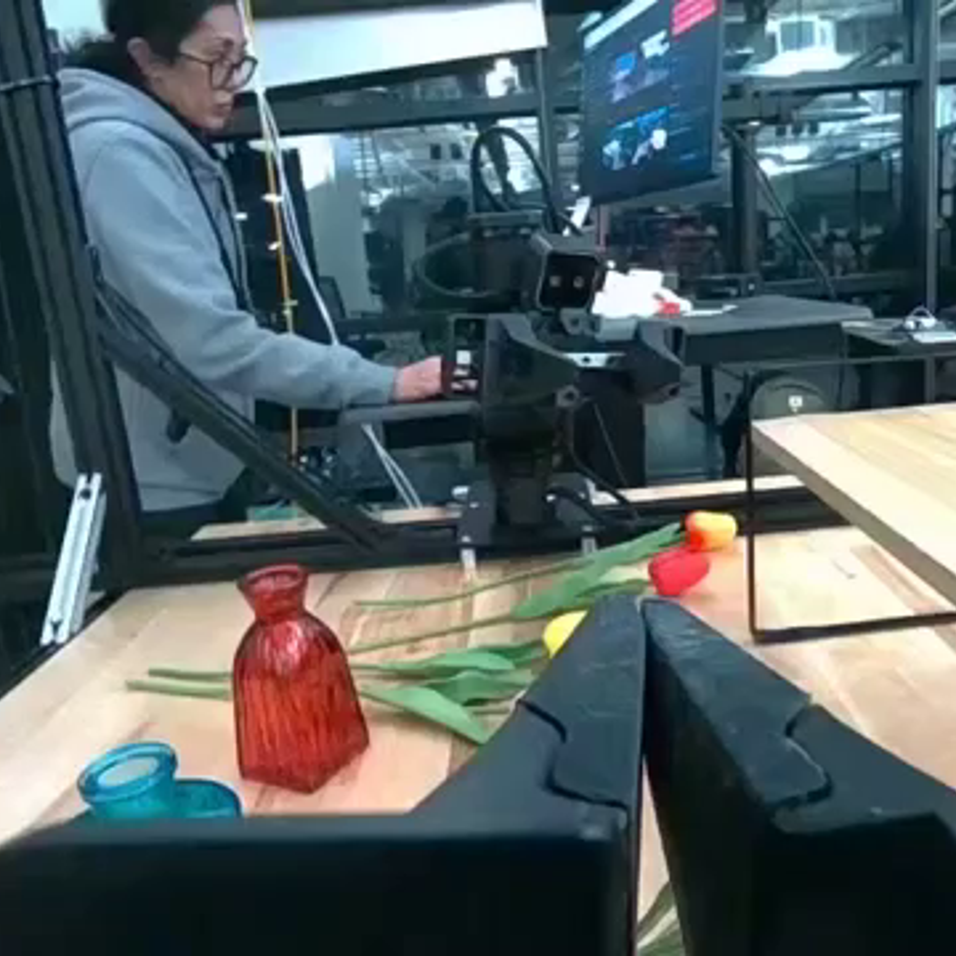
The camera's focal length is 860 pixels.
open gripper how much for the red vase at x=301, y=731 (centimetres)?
6 cm.

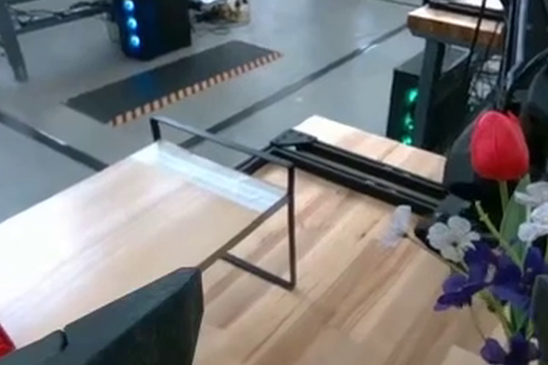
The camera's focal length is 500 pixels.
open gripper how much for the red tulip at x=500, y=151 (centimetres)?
4 cm.

